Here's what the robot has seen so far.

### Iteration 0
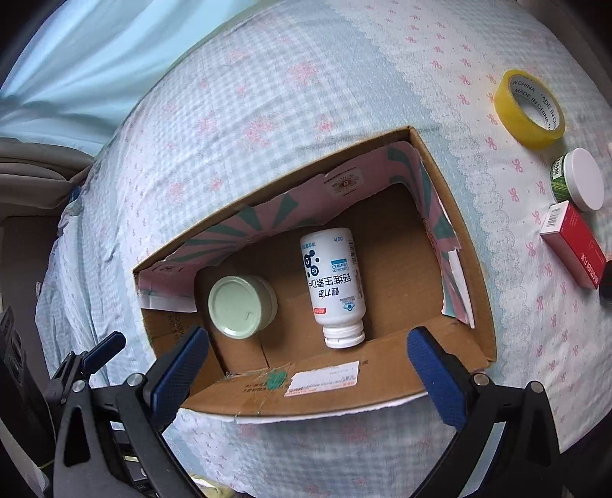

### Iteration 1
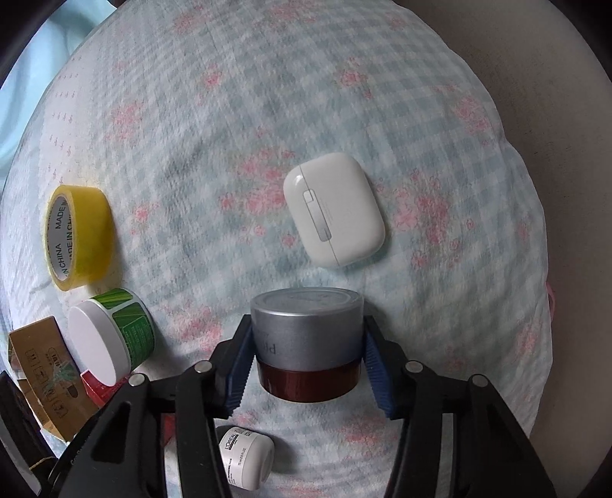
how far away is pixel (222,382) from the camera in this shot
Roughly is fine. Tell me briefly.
Roughly 7 cm.
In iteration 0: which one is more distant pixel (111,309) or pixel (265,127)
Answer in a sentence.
Pixel (111,309), it's more distant.
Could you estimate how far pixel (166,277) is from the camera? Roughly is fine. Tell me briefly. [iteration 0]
26 cm, roughly.
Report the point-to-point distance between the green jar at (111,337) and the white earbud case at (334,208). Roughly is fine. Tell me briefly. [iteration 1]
Somewhere around 16 cm.
